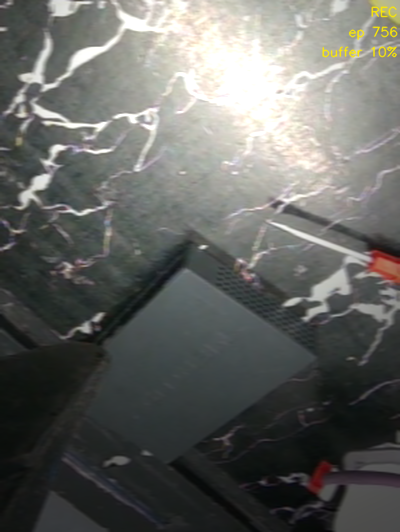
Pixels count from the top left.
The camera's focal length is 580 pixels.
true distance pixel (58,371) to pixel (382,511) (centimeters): 31.3
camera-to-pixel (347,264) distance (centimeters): 34.6
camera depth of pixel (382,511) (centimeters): 38.2
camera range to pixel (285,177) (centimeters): 31.4
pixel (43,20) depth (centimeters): 27.6
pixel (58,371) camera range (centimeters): 13.2
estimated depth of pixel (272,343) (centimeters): 35.9
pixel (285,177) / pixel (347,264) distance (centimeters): 6.8
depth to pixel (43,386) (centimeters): 12.4
